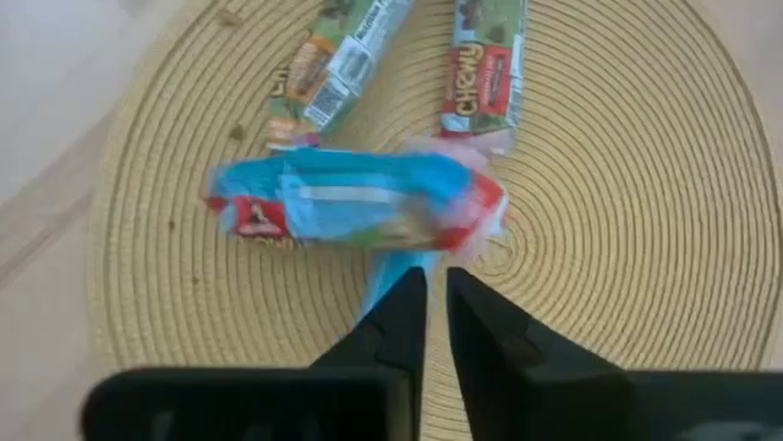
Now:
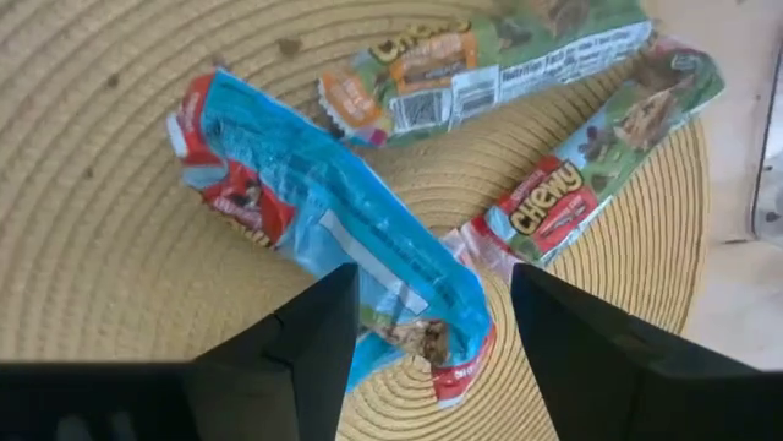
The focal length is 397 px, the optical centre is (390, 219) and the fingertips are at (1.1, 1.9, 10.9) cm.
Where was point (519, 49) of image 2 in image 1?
[353, 14]
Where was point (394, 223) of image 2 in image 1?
[337, 159]
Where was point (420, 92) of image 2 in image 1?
[317, 92]
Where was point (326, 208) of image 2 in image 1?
[300, 186]
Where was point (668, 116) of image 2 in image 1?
out of view
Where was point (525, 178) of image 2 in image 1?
[448, 79]
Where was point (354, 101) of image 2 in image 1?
[281, 129]
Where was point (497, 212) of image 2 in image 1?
[446, 116]
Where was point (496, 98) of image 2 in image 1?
[368, 52]
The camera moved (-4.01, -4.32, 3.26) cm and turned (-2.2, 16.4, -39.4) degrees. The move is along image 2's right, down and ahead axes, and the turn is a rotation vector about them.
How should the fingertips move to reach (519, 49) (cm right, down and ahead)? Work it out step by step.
In image 1: (353, 14)
Lens distortion: small
Corrected for the turn = (353, 14) rotated by (2.2, -16.4, 39.4) degrees = (394, -22)
Shift in x = 394 - 519 = -125 px
Pixels from centre = 394 - 390 = 4 px
Depth = (focal length * move right - pixels from centre * move ahead) / shift = (397 * (-4.01) - 4 * 3.26) / (-125) = (-1591.97 - 13.04) / (-125) = -1605.01 / (-125) = 12.8 cm
Right of the camera = (x - centre x) * depth / focal length = (519 - 390) * 12.8 / 397 = 4.2 cm
Down from the camera = (y - centre y) * depth / focal length = (49 - 219) * 12.8 / 397 = -5.5 cm
From the fingertips = (right, down, depth) - fingertips = (4.2, -5.5, 12.8) - (1.1, 1.9, 10.9) = (3.1, -7.4, 1.9) cm
Between the fingers? no
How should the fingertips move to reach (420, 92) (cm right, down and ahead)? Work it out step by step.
In image 1: (317, 92)
Lens distortion: small
Corrected for the turn = (317, 92) rotated by (2.2, -16.4, 39.4) degrees = (313, 9)
Shift in x = 313 - 420 = -107 px
Pixels from centre = 313 - 390 = -77 px
Depth = (focal length * move right - pixels from centre * move ahead) / shift = (397 * (-4.01) - (-77) * 3.26) / (-107) = (-1591.97 - (-251.02)) / (-107) = -1340.95 / (-107) = 12.5 cm
Right of the camera = (x - centre x) * depth / focal length = (420 - 390) * 12.5 / 397 = 0.9 cm
Down from the camera = (y - centre y) * depth / focal length = (92 - 219) * 12.5 / 397 = -4.0 cm
From the fingertips = (right, down, depth) - fingertips = (0.9, -4.0, 12.5) - (1.1, 1.9, 10.9) = (-0.2, -5.9, 1.6) cm
Between the fingers? no
